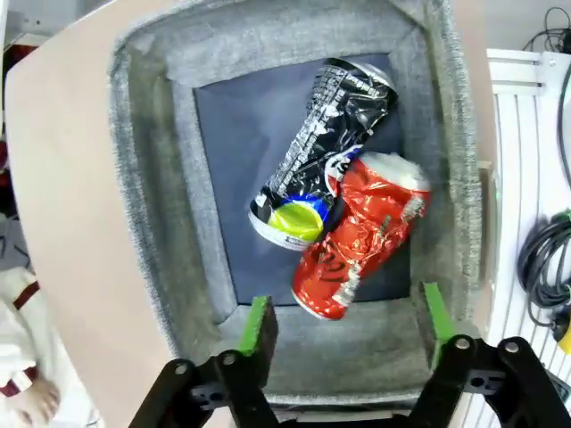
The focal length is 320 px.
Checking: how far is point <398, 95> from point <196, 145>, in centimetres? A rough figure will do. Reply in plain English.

About 17 cm.

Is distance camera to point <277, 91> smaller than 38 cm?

yes

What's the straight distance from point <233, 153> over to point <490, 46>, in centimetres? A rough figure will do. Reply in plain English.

~34 cm

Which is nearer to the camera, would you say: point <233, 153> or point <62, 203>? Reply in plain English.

Point <233, 153> is closest.

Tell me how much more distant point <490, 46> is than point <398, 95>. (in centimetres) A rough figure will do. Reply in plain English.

8 cm, approximately.

